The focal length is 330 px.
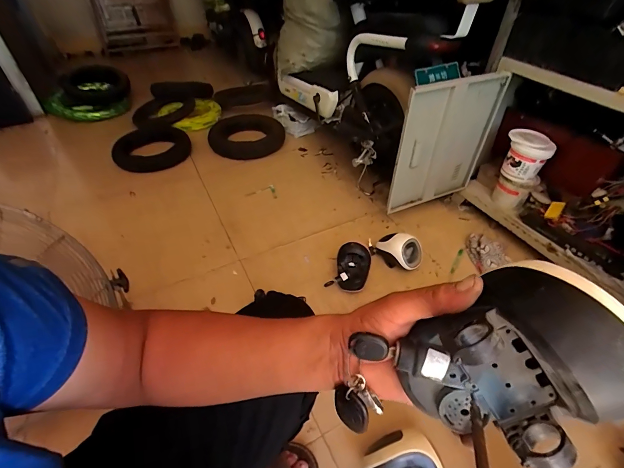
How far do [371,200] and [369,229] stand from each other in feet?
0.594

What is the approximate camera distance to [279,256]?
1.155 meters

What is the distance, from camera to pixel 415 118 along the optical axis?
3.153 feet

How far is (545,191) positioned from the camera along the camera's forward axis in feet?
3.768

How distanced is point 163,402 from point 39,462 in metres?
0.118

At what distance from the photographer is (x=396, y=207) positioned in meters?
1.194

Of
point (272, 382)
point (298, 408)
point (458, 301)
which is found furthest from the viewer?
point (298, 408)

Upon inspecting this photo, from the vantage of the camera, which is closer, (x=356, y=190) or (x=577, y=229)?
(x=577, y=229)

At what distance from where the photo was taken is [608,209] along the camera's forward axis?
97.4cm

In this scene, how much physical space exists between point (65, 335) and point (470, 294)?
0.957 feet

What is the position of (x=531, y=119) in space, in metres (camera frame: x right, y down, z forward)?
(0.767, -0.401, 1.139)

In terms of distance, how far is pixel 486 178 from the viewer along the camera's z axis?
4.074ft

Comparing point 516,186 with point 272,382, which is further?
point 516,186

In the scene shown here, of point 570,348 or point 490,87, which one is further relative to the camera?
point 490,87

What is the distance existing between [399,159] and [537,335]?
2.961ft

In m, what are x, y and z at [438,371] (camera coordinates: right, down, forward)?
(0.094, 0.101, 0.241)

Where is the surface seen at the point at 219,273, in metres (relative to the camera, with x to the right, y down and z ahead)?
(-0.310, 0.134, 1.096)

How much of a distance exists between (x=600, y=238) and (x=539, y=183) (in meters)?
0.249

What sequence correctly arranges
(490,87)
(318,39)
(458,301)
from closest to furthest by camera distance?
(458,301), (490,87), (318,39)

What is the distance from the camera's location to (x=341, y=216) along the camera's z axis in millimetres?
1335

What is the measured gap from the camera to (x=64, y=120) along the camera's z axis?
5.876ft

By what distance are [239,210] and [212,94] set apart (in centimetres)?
97.4

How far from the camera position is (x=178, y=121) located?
5.587 ft
